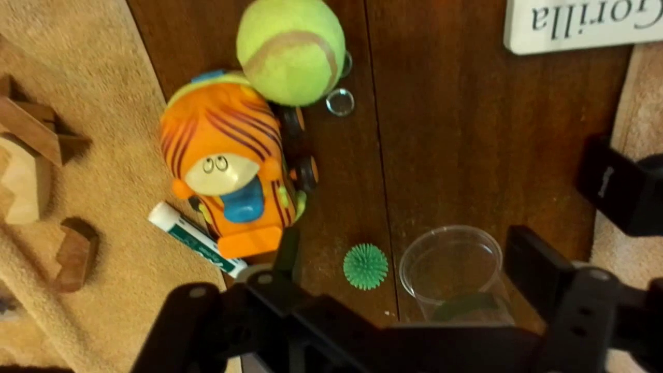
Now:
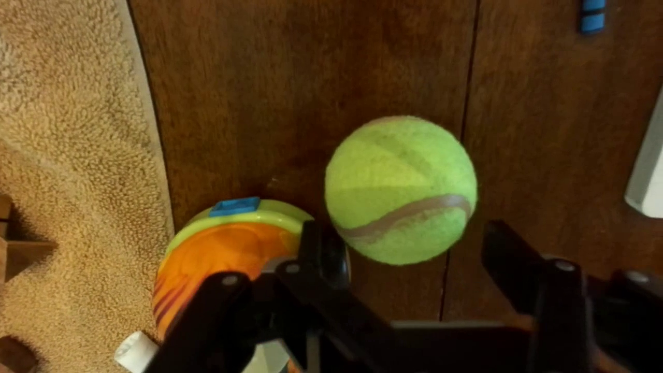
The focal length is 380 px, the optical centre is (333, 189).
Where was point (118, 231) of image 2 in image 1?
[130, 120]
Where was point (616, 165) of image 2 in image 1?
[492, 16]
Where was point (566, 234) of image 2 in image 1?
[465, 81]
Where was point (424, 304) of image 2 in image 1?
[367, 155]
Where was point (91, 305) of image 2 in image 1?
[125, 185]
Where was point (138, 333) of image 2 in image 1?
[161, 203]
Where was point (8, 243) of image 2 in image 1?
[58, 136]
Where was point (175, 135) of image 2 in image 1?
[155, 42]
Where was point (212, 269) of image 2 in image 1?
[189, 120]
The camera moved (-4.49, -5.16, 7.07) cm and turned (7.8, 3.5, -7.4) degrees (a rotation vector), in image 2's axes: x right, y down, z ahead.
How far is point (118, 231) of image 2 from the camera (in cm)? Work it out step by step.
Match in image 1: (130, 120)
Lens distortion: small
Without the rotation = (130, 120) rotated by (-7.8, -3.5, 7.4) degrees = (111, 144)
Parallax in y = 144 - 231 = -87 px
Pixels from centre = 144 - 189 = -45 px
Depth = (focal length · move down - pixels from centre · move ahead) / parallax = (380 · (-5.16) - (-45) · 7.07) / (-87) = (-1960.8 - (-318.15)) / (-87) = -1642.65 / (-87) = 18.9 cm
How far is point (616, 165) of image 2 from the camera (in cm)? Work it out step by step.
Match in image 1: (492, 16)
Lens distortion: small
Without the rotation = (492, 16) rotated by (-7.8, -3.5, 7.4) degrees = (475, 97)
Parallax in x = 475 - 616 = -141 px
Pixels from centre = 475 - 333 = 142 px
Depth = (focal length · move right - pixels from centre · move ahead) / parallax = (380 · (-4.49) - 142 · 7.07) / (-141) = (-1706.2 - 1003.94) / (-141) = -2710.14 / (-141) = 19.2 cm
